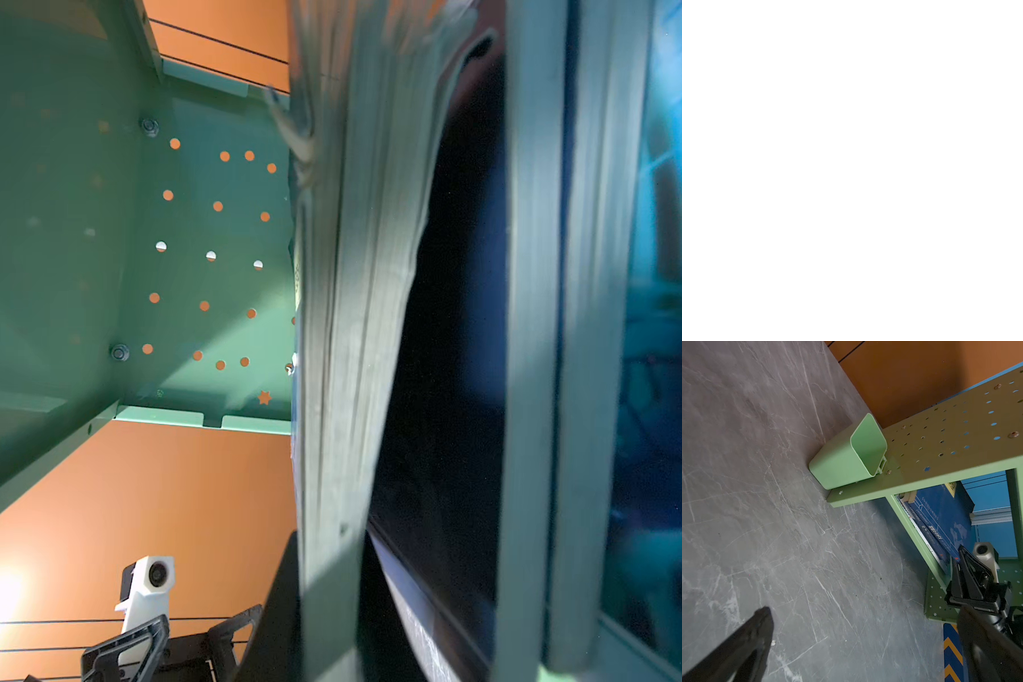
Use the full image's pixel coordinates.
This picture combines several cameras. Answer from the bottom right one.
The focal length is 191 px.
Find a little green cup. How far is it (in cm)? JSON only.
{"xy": [851, 456], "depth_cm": 24.9}
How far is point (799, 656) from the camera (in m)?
0.26
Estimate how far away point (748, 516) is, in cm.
23.0
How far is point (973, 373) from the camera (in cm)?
42.6
